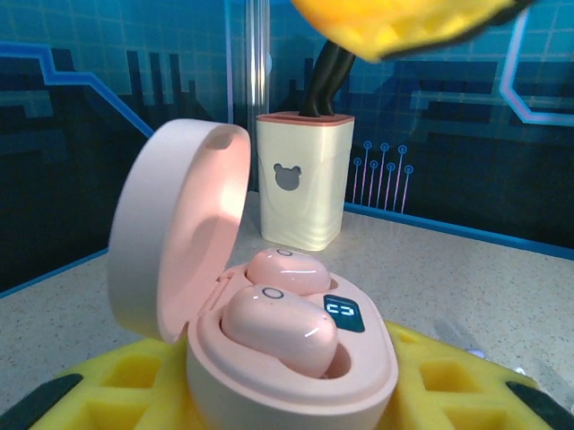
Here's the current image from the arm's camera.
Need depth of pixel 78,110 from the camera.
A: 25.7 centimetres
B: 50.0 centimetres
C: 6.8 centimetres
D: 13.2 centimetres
B
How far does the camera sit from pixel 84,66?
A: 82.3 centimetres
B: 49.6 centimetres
B
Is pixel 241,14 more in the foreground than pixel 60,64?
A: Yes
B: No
B
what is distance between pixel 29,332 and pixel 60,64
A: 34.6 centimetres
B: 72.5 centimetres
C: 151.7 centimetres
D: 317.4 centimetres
A
